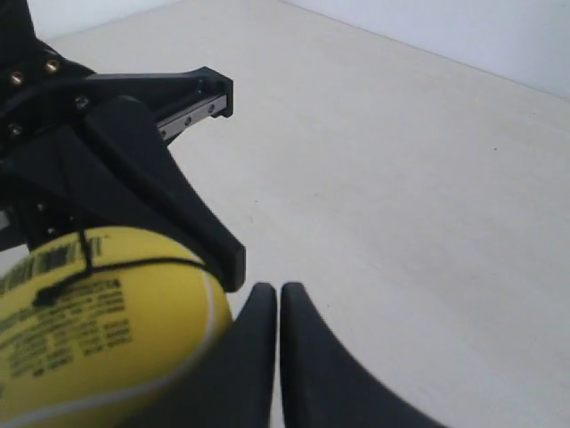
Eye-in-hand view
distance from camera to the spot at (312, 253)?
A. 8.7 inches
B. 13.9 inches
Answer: B
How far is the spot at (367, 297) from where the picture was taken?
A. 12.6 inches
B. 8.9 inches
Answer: A
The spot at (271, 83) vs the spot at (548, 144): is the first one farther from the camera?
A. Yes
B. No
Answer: A
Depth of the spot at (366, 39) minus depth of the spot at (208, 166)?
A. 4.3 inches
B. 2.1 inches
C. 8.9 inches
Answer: C
